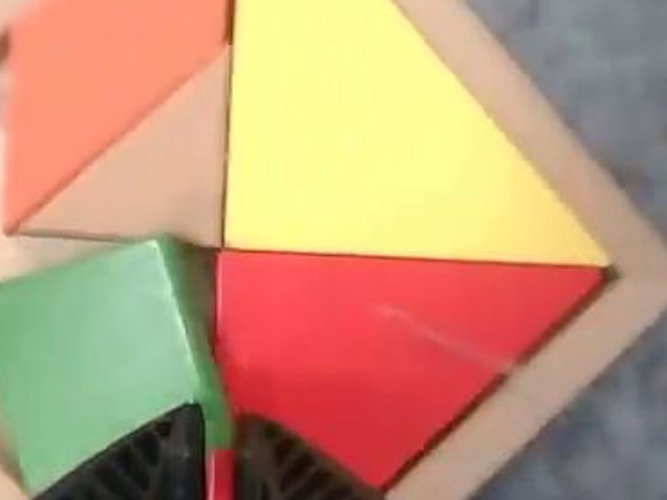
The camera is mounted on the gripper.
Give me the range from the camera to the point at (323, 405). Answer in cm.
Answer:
14.2 centimetres
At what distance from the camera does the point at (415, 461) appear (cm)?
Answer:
14.6 centimetres
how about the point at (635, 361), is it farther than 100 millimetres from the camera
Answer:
yes
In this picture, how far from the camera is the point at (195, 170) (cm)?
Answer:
14.0 centimetres
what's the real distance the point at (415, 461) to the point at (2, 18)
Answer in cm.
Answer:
10.4 centimetres
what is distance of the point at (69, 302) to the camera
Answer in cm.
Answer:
13.0 centimetres
